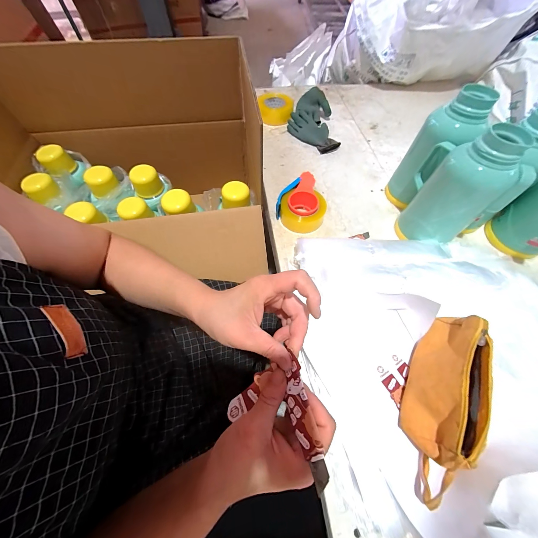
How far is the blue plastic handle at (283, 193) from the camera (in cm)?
61.4
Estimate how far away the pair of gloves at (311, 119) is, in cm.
81.3
